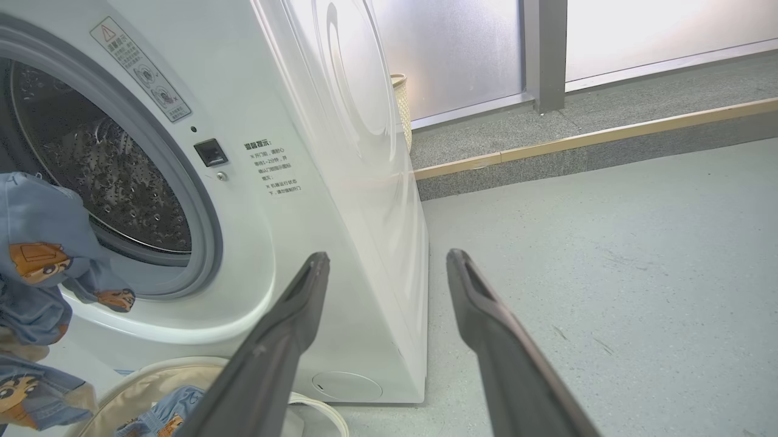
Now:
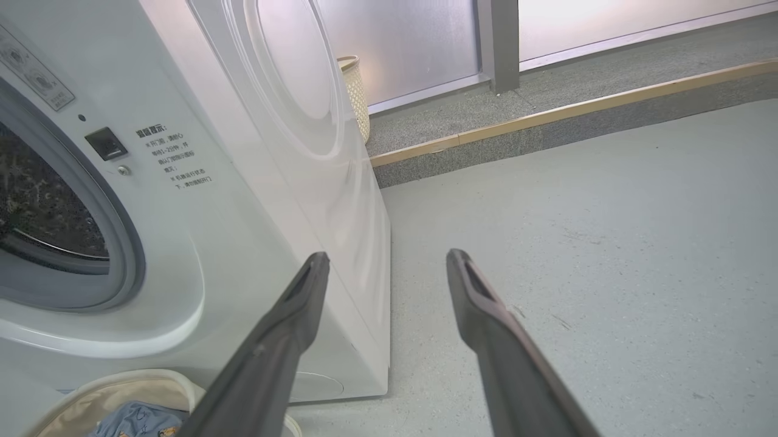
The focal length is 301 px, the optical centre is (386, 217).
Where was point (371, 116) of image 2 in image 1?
[413, 131]
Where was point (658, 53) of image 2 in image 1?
[712, 76]
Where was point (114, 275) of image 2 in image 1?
[192, 268]
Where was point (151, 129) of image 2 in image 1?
[258, 143]
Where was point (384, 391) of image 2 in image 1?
[421, 399]
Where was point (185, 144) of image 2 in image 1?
[284, 157]
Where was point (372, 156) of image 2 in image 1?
[414, 170]
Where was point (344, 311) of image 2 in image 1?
[393, 316]
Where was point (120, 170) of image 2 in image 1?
[219, 175]
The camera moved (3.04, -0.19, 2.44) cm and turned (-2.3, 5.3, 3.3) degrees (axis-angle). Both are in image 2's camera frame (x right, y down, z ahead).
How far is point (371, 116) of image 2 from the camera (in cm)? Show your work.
In image 1: (413, 131)
Lens distortion: small
With the camera's turn undone = (413, 131) rotated by (2.3, -5.3, -3.3) degrees = (380, 117)
Parallax in x = 380 − 371 = 9 px, too small to triangulate
Depth by eye ≈ 114.9 cm
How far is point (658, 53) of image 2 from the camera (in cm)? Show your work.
In image 1: (712, 76)
Lens distortion: too large to triangulate
Depth by eye ≈ 95.5 cm
